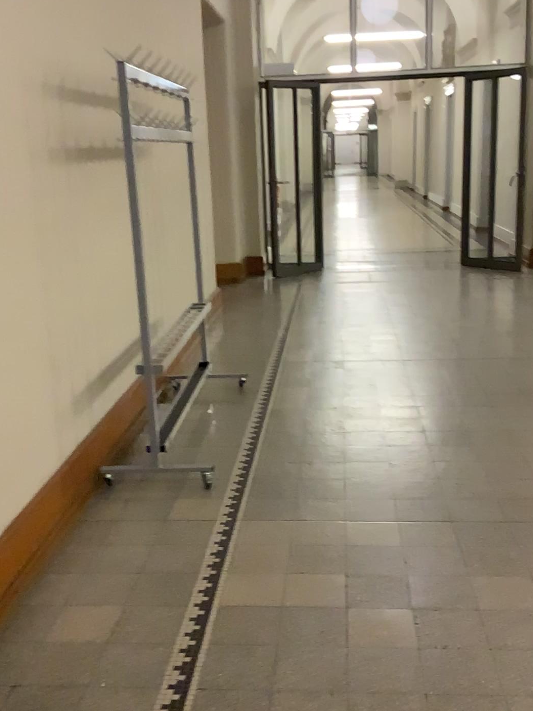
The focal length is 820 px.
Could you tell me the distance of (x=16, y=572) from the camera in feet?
8.84

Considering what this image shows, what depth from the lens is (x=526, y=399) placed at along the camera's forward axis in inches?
175

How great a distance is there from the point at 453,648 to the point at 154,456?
1767 millimetres

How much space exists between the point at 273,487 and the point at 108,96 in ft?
6.52

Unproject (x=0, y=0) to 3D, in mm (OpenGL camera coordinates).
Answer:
(-877, 1173, -2663)

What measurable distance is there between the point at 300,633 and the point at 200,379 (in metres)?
2.68

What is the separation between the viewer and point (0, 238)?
2673 millimetres

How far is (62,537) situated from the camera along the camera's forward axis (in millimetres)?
3095

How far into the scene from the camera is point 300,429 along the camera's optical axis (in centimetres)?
414

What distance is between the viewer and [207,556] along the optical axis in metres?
2.91

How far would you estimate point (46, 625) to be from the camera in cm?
253

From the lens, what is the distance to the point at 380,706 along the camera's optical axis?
2.11 meters

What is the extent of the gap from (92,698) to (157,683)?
0.17 meters

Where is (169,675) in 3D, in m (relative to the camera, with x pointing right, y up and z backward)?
(-0.26, -0.87, -2.26)

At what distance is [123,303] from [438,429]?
1.74m

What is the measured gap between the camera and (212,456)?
383 cm

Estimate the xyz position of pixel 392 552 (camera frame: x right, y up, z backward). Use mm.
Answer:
(439, -688, -2882)

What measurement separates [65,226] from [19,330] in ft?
2.18
